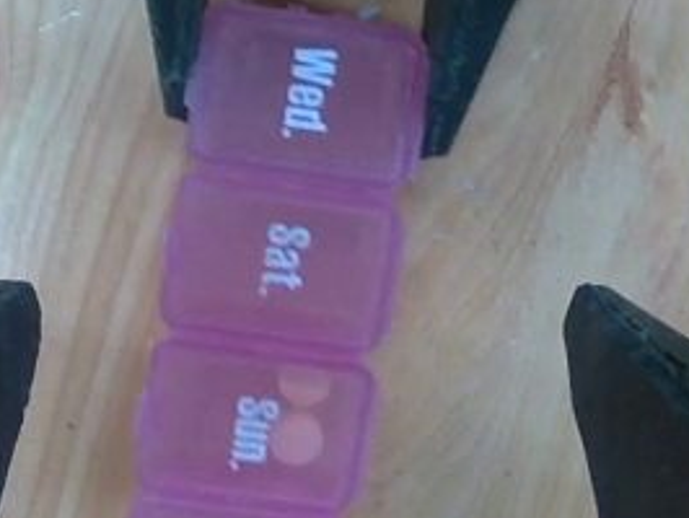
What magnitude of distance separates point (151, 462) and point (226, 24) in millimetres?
75

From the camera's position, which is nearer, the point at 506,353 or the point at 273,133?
the point at 273,133

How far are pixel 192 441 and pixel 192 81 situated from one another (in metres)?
0.061

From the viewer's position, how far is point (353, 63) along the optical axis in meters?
0.166

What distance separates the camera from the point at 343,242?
173mm

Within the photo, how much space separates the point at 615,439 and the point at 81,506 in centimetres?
12.1

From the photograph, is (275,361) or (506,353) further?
(506,353)

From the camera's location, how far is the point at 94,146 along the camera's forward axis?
0.200m

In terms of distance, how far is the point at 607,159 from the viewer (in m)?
0.213

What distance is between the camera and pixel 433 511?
21.8 cm

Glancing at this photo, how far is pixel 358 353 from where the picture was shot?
0.179 meters

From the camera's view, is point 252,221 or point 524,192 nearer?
point 252,221

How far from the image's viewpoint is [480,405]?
216 millimetres

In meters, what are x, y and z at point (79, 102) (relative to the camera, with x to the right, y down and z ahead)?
(-0.053, -0.031, 0.198)

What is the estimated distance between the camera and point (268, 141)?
0.167 m

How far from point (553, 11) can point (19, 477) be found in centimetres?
14.5

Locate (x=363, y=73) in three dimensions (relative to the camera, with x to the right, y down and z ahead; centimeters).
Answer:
(0.3, -3.1, 16.7)

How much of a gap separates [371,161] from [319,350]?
0.112 feet

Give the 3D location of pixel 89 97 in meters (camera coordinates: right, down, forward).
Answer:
(-0.051, -0.032, 0.198)

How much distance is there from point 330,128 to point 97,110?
5.7 cm

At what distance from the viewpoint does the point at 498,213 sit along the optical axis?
21.1 centimetres
